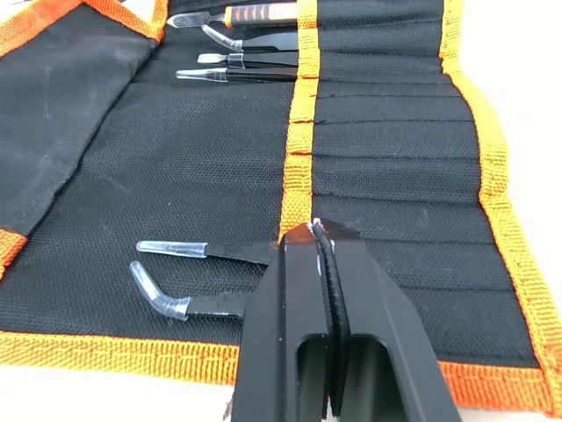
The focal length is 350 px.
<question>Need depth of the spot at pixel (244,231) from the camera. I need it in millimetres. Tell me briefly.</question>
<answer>The depth of the spot at pixel (244,231) is 116 mm.</answer>
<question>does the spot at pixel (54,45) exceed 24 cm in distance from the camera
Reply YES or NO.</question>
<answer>NO</answer>
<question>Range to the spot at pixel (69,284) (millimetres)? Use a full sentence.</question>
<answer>The spot at pixel (69,284) is at a depth of 106 mm.</answer>
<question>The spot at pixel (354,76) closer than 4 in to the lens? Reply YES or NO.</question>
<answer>NO</answer>
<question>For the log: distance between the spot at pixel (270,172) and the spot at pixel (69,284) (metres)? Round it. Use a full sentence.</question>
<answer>In the real scene, the spot at pixel (270,172) and the spot at pixel (69,284) are separated by 0.07 m, point to point.</answer>
